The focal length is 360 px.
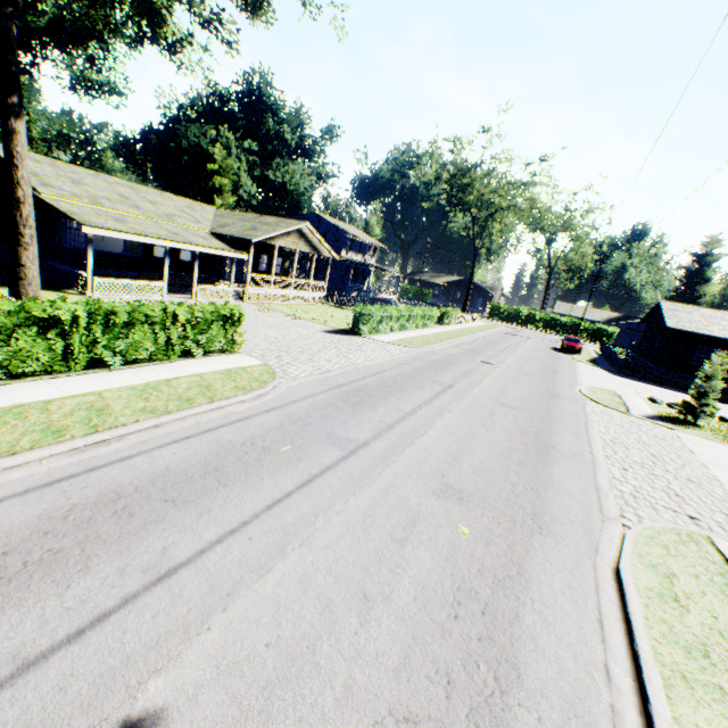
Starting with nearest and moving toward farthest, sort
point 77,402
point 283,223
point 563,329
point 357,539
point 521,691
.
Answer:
point 521,691 < point 357,539 < point 77,402 < point 283,223 < point 563,329

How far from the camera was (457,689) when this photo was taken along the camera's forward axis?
12.6 ft

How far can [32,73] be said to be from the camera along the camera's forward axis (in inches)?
1594

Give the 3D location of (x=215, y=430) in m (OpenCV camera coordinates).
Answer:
(-3.28, 1.47, 8.05)

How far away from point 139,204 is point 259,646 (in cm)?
2791

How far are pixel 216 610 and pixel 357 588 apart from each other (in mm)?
1730

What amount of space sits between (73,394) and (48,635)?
238 inches

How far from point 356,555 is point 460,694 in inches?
78.9

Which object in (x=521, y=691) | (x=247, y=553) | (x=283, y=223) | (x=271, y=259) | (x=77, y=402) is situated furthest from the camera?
(x=271, y=259)

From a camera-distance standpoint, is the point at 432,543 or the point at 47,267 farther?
the point at 47,267

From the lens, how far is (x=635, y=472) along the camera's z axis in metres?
10.4

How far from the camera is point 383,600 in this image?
15.5 ft

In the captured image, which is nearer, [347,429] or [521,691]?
[521,691]

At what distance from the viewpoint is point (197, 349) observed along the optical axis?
1292 centimetres

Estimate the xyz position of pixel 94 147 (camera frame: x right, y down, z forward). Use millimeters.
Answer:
(-53166, -42825, 71938)

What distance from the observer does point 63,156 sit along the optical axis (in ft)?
221

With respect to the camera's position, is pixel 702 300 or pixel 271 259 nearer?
pixel 271 259

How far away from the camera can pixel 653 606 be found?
5.41m

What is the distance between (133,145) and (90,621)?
6989 centimetres

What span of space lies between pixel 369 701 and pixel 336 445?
5161 mm

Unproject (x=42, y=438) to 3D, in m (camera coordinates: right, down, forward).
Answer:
(-5.62, 1.30, 6.37)

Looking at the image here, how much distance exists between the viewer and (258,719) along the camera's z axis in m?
3.26

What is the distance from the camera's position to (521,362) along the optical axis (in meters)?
25.6
